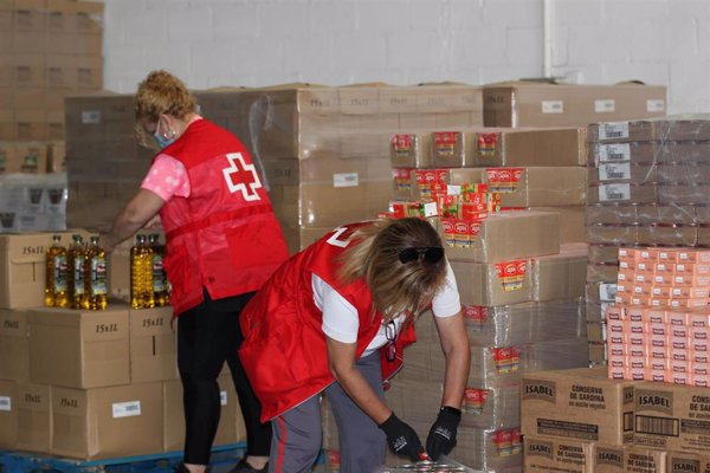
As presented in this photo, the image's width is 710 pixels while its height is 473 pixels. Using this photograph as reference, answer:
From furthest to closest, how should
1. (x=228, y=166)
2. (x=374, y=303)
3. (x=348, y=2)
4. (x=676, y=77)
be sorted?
(x=348, y=2) > (x=676, y=77) > (x=228, y=166) > (x=374, y=303)

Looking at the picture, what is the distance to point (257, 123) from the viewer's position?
6.28m

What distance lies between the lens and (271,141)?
622 centimetres

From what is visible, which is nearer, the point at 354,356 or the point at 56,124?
the point at 354,356

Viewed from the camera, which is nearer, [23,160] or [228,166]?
[228,166]

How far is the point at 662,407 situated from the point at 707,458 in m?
0.23

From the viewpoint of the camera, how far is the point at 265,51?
8.77 meters

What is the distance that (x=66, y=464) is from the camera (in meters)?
5.82

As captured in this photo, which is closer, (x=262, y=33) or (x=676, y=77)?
(x=676, y=77)

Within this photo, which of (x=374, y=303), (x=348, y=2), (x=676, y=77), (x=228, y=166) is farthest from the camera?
(x=348, y=2)

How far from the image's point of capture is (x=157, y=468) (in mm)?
6051

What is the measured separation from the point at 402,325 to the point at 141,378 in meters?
1.97

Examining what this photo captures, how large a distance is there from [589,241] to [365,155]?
155cm

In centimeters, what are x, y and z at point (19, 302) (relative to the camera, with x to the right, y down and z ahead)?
(-149, 29, 609)

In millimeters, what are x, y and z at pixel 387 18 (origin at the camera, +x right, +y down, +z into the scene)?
(193, -1293, 8102)

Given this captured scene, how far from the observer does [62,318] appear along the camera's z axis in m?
5.87

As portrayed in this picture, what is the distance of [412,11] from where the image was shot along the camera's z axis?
26.2 ft

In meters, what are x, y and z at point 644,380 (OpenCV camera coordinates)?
(0.99, 0.49, 4.70)

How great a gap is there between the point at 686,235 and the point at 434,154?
1308 mm

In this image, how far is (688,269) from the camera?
4680 mm

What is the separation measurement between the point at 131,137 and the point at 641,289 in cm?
307

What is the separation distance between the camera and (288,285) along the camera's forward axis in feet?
14.3

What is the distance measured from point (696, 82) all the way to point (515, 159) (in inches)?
65.3
